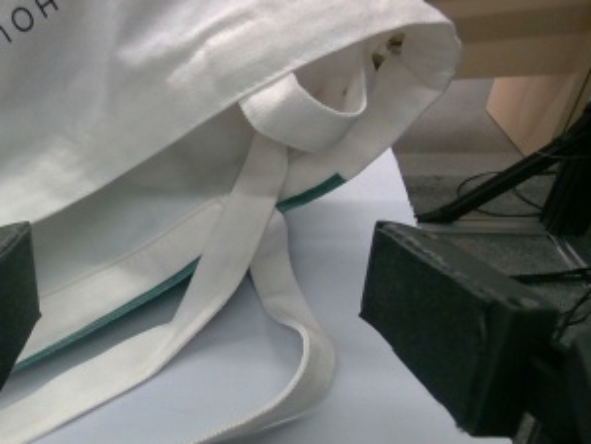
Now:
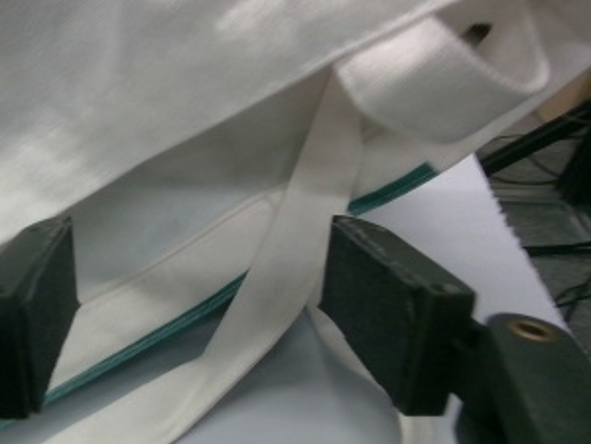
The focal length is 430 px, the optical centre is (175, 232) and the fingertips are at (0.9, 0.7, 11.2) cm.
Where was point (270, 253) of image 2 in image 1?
[218, 239]
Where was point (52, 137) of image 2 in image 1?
[61, 155]
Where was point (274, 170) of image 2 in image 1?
[227, 181]
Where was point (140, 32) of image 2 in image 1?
[120, 84]
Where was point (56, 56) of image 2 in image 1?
[65, 101]
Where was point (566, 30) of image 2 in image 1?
[413, 79]
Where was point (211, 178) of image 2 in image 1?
[178, 188]
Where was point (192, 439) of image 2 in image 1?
[161, 377]
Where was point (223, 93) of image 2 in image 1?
[174, 122]
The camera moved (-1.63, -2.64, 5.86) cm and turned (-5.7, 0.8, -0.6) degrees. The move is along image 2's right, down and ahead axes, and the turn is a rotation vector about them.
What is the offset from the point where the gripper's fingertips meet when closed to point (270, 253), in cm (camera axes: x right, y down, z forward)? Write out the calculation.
Match in image 1: (218, 239)
Lens distortion: small
With the camera's turn undone = (218, 239) rotated by (5.7, -0.8, 0.6) degrees = (212, 197)
Disparity in x = 212 - 270 = -58 px
Pixels from centre = 212 - 175 = 37 px
Depth = (focal length × move right - pixels from centre × move ahead) / disparity = (430 × (-1.63) - 37 × 5.86) / (-58) = (-700.9 - 216.82) / (-58) = -917.72 / (-58) = 15.8 cm
Right of the camera = (x - centre x) × depth / focal length = (270 - 175) × 15.8 / 430 = 3.5 cm
Down from the camera = (y - centre y) × depth / focal length = (253 - 232) × 15.8 / 430 = 0.8 cm
From the fingertips = (right, down, depth) - fingertips = (3.5, 0.8, 15.8) - (0.9, 0.7, 11.2) = (2.6, 0.1, 4.6) cm
Between the fingers? no
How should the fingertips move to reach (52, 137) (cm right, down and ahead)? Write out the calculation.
Match in image 1: (61, 155)
Lens distortion: small
With the camera's turn undone = (61, 155) rotated by (5.7, -0.8, 0.6) degrees = (53, 108)
Disparity in y = 108 - 137 = -29 px
Pixels from centre = 108 - 232 = -124 px
Depth = (focal length × move down - pixels from centre × move ahead) / disparity = (430 × (-2.64) - (-124) × 5.86) / (-29) = (-1135.2 - (-726.64)) / (-29) = -408.56 / (-29) = 14.1 cm
Right of the camera = (x - centre x) × depth / focal length = (52 - 175) × 14.1 / 430 = -4.0 cm
Down from the camera = (y - centre y) × depth / focal length = (137 - 232) × 14.1 / 430 = -3.1 cm
From the fingertips = (right, down, depth) - fingertips = (-4.0, -3.1, 14.1) - (0.9, 0.7, 11.2) = (-4.9, -3.8, 2.9) cm
Between the fingers? no
